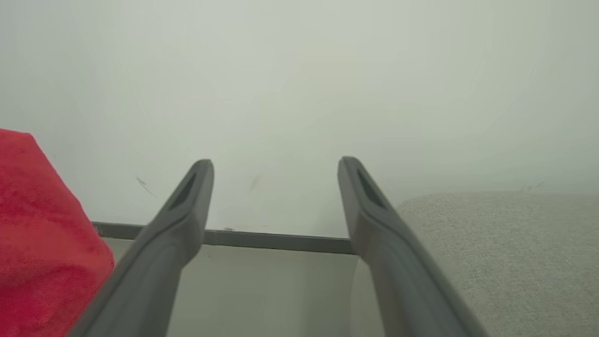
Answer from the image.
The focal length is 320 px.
The distance between the lens and the spot at pixel (579, 256) is 29 centimetres.
The distance from the spot at pixel (579, 256) to the spot at pixel (451, 165) is 35 centimetres.
In camera coordinates, the spot at pixel (451, 165) has a depth of 62 centimetres.
The range from the camera to the spot at pixel (478, 151) is 61 centimetres.
As for the spot at pixel (312, 325) and the spot at pixel (361, 326), the farther away is the spot at pixel (312, 325).
Between the spot at pixel (126, 129) and the spot at pixel (202, 269), the lens is nearest to the spot at pixel (126, 129).
The Euclidean distance from the spot at pixel (312, 325) to the spot at pixel (361, 326) measures 24 centimetres.
